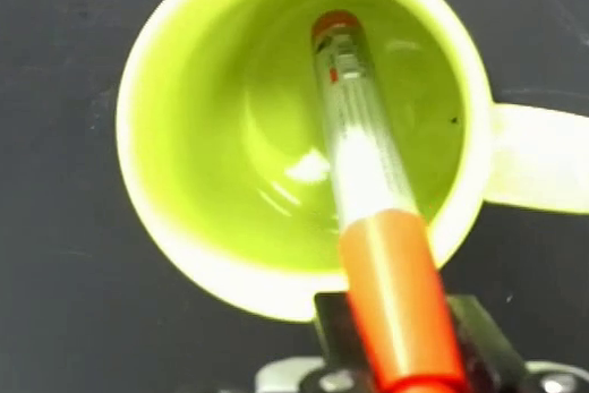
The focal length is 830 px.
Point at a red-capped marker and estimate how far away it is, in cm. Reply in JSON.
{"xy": [397, 291], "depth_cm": 15.3}
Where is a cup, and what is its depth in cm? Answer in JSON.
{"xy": [220, 121], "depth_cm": 23.7}
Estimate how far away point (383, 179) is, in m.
0.177
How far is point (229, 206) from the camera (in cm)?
22.8
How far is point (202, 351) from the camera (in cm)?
31.6
